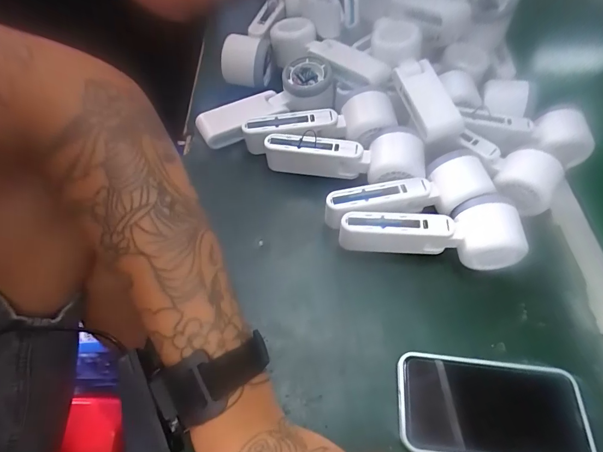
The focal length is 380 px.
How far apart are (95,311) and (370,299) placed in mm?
256

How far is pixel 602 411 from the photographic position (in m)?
0.302

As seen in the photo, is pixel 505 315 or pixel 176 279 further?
pixel 505 315

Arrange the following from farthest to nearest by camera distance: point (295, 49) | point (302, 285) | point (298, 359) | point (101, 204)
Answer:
point (295, 49) → point (302, 285) → point (298, 359) → point (101, 204)

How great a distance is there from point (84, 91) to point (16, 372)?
0.260m

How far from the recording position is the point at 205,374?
0.215 meters

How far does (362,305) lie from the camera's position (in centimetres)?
34.5

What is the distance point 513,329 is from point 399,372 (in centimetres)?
11.9

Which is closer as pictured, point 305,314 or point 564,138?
point 305,314

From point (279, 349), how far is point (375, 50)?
34.1 cm

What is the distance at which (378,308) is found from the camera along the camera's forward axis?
13.51 inches

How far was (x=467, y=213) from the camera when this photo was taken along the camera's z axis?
0.353m

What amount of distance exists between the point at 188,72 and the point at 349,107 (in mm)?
276

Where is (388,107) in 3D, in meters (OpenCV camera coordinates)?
(0.096, -0.132, 0.415)

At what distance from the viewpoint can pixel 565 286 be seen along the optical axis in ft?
1.172

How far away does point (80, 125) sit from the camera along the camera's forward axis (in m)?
0.225

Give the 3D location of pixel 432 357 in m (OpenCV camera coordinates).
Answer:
(0.111, 0.112, 0.318)

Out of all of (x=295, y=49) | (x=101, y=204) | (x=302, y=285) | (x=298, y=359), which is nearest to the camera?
(x=101, y=204)

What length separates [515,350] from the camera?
33.1cm

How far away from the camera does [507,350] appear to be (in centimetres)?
33.1

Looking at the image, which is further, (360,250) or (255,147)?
(255,147)

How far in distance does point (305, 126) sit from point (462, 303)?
0.235 m

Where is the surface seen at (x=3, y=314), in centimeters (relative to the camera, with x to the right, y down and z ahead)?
(-23.3, 6.9, 29.3)
